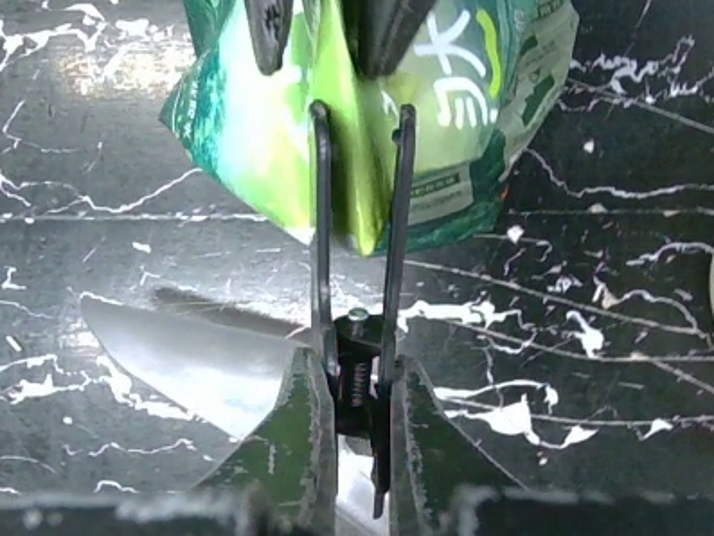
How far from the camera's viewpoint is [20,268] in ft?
1.074

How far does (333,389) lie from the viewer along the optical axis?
129 millimetres

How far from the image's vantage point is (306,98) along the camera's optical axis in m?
0.162

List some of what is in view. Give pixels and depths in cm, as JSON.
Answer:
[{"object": "black clip", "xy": [360, 355], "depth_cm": 13.2}]

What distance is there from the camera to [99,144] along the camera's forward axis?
32.4 cm

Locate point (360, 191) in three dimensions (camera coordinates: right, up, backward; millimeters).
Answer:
(1, 15, -138)

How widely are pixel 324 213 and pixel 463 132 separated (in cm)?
6.6

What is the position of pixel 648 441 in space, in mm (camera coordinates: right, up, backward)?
(125, -75, -296)

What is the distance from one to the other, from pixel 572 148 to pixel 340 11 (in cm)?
18.7

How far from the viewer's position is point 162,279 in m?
0.320

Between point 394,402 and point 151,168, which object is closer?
point 394,402

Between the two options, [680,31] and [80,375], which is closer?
[680,31]

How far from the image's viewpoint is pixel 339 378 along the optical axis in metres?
0.131

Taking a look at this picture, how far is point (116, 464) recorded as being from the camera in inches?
12.64

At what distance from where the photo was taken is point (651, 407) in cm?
29.6

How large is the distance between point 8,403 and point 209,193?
13.6 cm

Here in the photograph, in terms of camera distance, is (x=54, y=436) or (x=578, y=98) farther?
(x=54, y=436)
